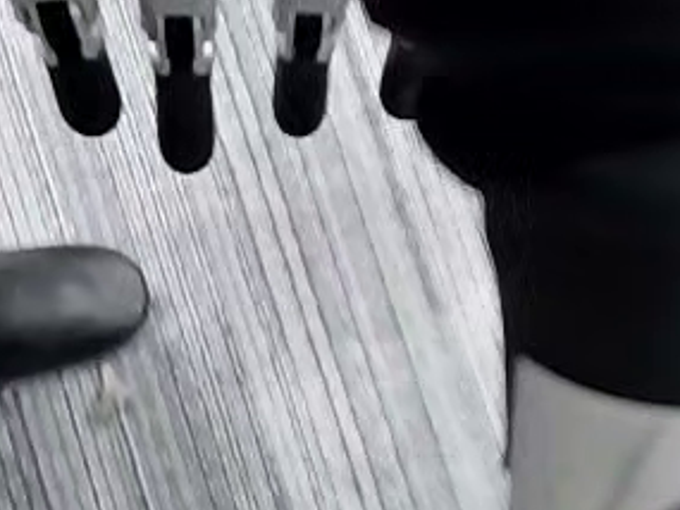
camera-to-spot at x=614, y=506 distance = 68 mm
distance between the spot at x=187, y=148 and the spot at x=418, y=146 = 297 mm
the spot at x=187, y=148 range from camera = 172 mm
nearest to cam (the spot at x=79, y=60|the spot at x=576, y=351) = The spot at x=576, y=351
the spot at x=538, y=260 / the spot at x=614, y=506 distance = 25 mm
